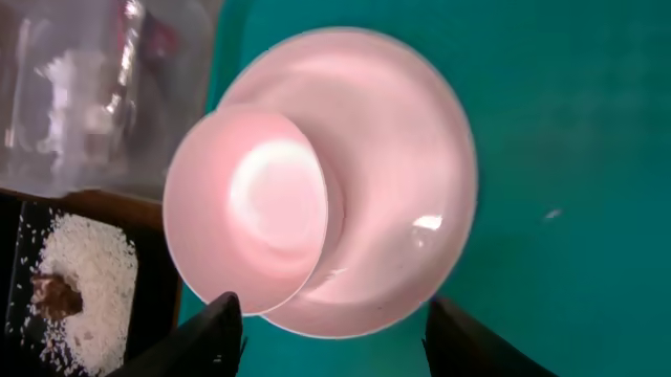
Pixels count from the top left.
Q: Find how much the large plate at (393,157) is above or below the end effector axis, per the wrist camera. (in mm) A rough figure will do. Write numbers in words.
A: up by four millimetres
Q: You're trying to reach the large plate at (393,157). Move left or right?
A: right
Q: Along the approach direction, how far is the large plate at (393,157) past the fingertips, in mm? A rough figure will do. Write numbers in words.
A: one hundred sixteen millimetres
